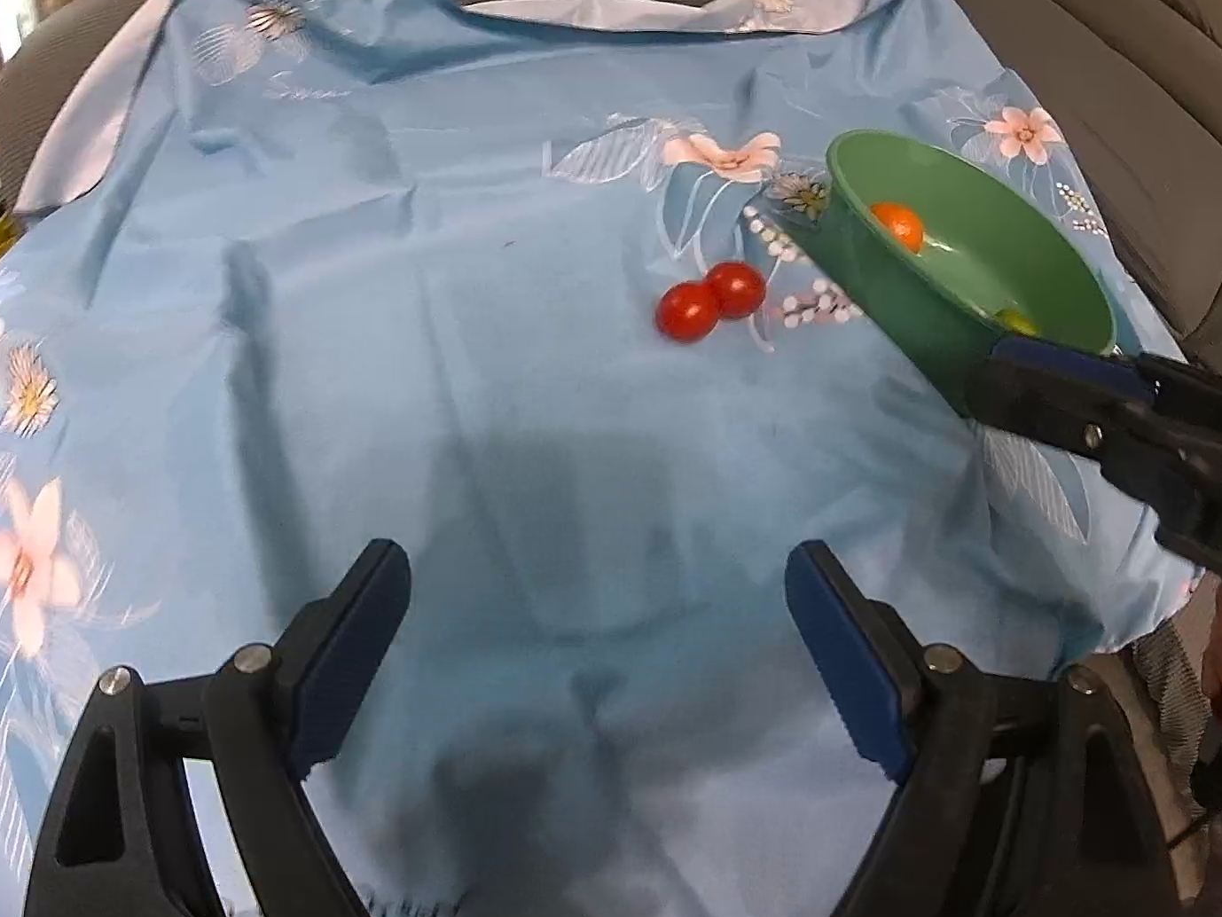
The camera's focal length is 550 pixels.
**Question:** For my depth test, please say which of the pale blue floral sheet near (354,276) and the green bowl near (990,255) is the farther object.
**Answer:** The green bowl, by depth.

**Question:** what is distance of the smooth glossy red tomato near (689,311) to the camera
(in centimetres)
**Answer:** It's about 25.1 centimetres away.

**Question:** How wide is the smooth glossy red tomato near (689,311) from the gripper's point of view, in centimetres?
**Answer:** My estimate is 3.1 centimetres.

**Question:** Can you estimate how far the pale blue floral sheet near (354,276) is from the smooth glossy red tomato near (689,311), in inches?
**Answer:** Just about 7.0 inches.

